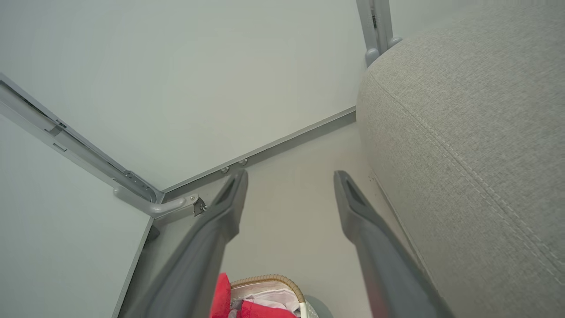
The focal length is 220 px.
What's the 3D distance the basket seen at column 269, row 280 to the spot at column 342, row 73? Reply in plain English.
596 mm
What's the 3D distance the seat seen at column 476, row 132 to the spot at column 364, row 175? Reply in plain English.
441 mm
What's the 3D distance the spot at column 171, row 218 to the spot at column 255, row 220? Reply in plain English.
446 mm
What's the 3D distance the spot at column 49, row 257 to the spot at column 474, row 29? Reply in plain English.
977 mm
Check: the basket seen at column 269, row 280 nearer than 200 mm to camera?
no
